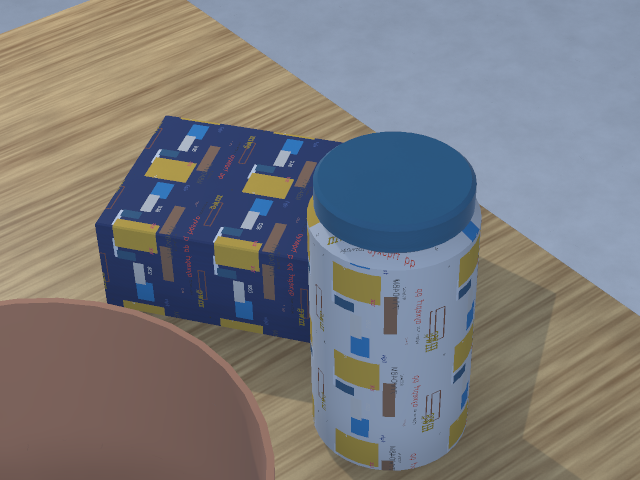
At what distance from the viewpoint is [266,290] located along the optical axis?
27.82 inches

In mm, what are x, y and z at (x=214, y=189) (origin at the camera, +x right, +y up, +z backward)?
(-55, 26, -731)

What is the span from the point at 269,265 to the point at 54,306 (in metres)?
0.144

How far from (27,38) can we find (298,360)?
0.371m

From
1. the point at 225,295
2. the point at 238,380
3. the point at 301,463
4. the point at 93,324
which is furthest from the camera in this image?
the point at 225,295

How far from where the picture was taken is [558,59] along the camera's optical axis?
2266mm

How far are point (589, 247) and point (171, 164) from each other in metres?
1.237

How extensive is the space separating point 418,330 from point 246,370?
0.143 m

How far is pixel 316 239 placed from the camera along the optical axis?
0.585 m

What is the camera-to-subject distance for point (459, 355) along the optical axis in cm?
62.0

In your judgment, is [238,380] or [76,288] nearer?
[238,380]

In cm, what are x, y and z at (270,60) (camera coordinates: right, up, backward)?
(-3.3, 12.0, -93.3)

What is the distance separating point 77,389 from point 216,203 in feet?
0.493

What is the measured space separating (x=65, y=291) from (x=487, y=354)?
23.0cm

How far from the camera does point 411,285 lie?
57.5 cm

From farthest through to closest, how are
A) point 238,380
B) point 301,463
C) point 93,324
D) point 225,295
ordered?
1. point 225,295
2. point 301,463
3. point 93,324
4. point 238,380

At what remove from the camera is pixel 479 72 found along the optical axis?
2240 millimetres

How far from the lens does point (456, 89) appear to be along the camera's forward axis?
86.76 inches

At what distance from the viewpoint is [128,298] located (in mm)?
739

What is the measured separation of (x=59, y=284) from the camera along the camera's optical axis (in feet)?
2.499

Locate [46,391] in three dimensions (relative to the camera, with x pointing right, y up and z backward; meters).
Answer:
(-0.120, -0.066, -0.610)

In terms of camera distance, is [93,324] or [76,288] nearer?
[93,324]

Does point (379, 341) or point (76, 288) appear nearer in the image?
point (379, 341)
